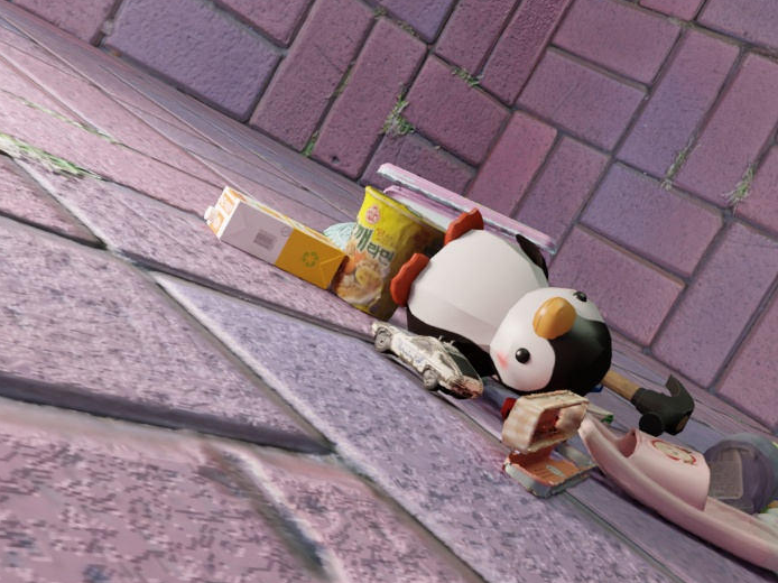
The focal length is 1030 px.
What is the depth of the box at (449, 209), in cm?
116.7
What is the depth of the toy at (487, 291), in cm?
91.3
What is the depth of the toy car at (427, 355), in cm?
83.5
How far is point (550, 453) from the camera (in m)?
0.728
